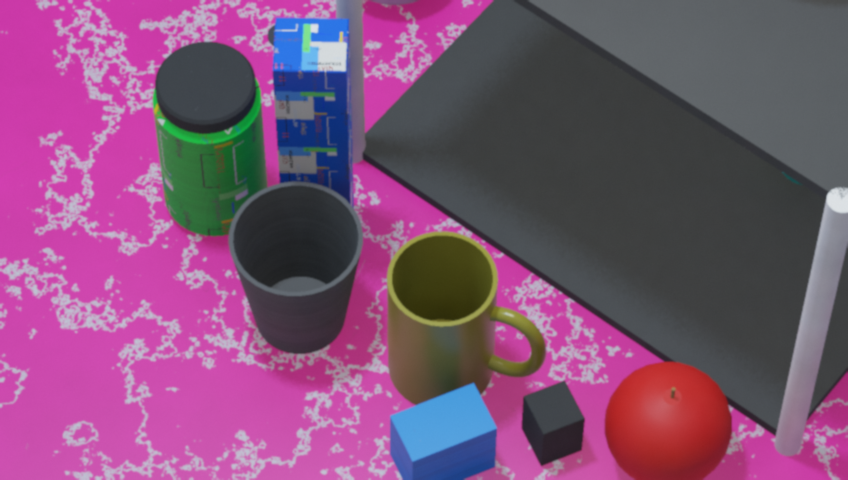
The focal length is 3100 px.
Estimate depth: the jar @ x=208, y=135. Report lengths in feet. about 7 ft
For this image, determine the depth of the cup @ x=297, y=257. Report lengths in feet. about 7 ft
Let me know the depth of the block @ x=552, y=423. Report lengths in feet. about 6 ft
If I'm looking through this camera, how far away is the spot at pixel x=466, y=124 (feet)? about 7 ft
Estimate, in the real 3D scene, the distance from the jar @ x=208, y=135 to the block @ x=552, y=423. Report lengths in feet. about 1 ft
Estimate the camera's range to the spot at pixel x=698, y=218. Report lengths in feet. about 7 ft
